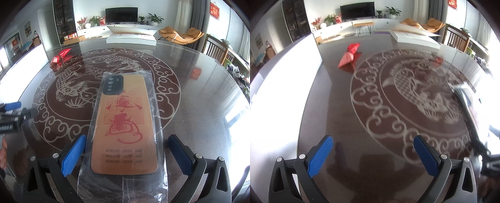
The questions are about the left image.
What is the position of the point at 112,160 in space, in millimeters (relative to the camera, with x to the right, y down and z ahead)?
(-12, 46, 72)

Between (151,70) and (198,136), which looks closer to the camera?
(198,136)

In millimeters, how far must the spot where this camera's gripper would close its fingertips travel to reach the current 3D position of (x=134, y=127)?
43

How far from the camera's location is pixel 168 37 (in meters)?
1.327

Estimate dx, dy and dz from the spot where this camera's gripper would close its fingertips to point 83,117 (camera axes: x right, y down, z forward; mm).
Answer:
(-65, -21, 1)

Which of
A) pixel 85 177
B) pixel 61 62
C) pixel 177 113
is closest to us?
pixel 85 177

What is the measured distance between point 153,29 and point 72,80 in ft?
9.070

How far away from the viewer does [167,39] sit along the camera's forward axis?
1.416 m

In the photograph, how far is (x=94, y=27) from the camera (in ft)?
6.248

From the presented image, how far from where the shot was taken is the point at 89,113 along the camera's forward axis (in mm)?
135

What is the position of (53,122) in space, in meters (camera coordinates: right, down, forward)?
(-0.120, 0.026, 0.123)

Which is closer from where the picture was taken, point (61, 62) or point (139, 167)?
point (139, 167)

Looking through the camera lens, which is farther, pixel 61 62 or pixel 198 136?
pixel 61 62

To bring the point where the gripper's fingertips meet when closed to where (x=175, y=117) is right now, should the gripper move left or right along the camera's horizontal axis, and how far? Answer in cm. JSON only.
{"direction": "right", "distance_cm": 7.2}

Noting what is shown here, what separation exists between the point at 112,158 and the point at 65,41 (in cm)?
322.7

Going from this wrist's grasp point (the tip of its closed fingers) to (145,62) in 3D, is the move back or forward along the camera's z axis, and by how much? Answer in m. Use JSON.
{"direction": "forward", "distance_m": 0.095}

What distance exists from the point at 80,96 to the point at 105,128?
0.097 metres

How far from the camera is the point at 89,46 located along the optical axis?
0.323 meters

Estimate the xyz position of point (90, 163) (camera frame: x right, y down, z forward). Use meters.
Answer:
(-0.032, 0.050, 0.071)

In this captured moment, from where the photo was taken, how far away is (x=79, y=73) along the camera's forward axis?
0.655 ft

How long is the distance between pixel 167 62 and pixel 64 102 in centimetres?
26.9

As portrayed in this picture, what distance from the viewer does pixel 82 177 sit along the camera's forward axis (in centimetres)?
6.2

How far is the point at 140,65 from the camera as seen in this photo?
0.213 meters

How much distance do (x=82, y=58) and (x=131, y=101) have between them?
252 mm

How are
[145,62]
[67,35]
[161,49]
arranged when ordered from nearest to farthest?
[145,62], [161,49], [67,35]

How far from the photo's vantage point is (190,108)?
0.459ft

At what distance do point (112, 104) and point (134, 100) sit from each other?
0.083ft
